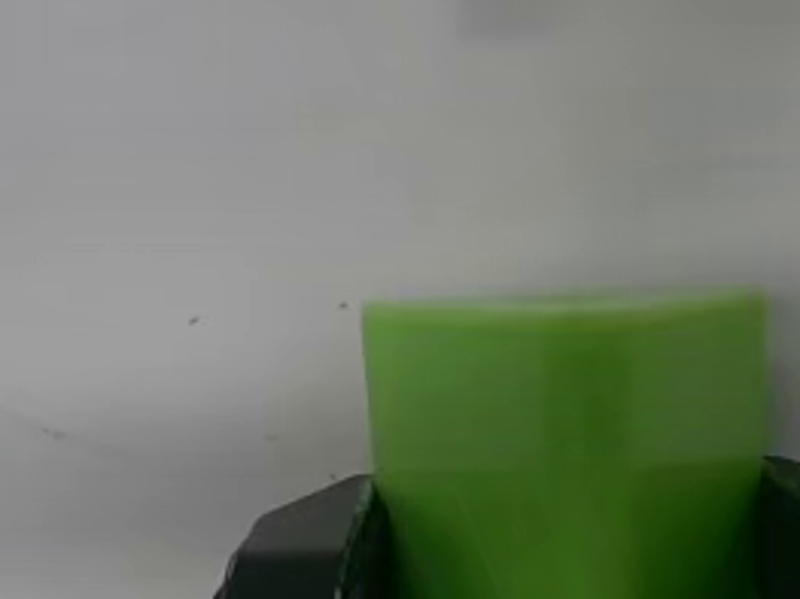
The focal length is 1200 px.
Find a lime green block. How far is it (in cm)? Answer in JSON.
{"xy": [567, 445], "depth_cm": 8.0}
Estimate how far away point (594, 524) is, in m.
0.081
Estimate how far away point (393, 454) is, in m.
0.092
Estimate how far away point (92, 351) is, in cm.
10.2
